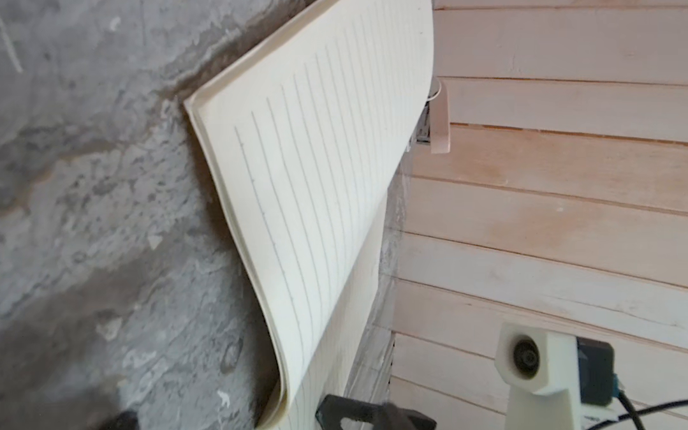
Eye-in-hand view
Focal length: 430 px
In camera coordinates, pixel x=203, y=111 has a depth of 93mm.
In camera coordinates, pixel x=302, y=203 has a depth of 142mm.
In the depth comparison of pixel x=341, y=100 and pixel x=130, y=108, the closer one is pixel x=130, y=108.
Checking pixel x=620, y=61 against pixel x=20, y=303, the farther from the camera turns out to be pixel x=620, y=61.
Between pixel x=199, y=224 and pixel x=302, y=203, the distance is 42mm.
